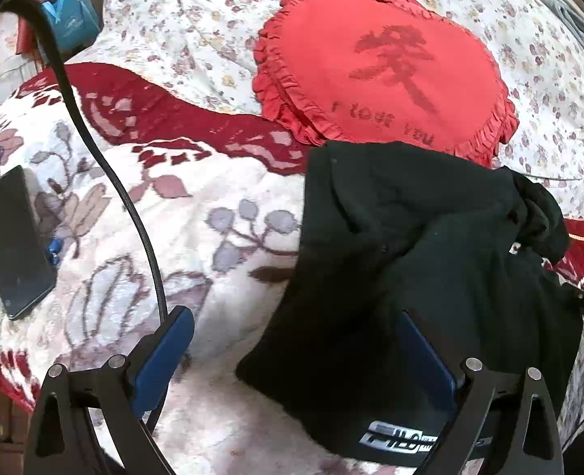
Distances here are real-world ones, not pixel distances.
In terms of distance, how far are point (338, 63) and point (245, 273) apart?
0.263 meters

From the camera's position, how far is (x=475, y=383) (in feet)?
0.169

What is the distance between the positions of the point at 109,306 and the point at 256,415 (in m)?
0.128

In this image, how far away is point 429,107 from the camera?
0.818ft

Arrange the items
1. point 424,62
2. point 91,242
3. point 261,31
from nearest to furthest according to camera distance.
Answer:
point 91,242, point 424,62, point 261,31

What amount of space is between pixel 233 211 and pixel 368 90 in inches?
8.38

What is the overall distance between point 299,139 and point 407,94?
14.8 centimetres

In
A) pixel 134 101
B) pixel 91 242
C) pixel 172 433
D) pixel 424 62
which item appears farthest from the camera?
pixel 134 101

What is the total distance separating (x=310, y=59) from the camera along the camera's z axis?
0.837ft

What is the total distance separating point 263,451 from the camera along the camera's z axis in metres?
0.111

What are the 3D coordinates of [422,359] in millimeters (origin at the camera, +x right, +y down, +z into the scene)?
(49, 45, 77)

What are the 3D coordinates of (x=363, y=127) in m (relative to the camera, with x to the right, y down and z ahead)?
(0.085, -0.133, 0.272)

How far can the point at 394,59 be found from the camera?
23.5 cm

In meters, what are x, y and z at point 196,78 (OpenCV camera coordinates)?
(-0.174, -0.289, 0.367)

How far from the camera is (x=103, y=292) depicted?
14.9cm

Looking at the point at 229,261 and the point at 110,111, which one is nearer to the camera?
the point at 229,261

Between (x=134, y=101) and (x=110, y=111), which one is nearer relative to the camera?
(x=110, y=111)

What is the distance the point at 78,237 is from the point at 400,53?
415mm

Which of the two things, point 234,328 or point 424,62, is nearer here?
point 234,328

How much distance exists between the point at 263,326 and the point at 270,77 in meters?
0.325

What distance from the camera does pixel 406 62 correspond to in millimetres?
234

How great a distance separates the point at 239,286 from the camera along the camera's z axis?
16.8 centimetres

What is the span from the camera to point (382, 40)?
230 mm
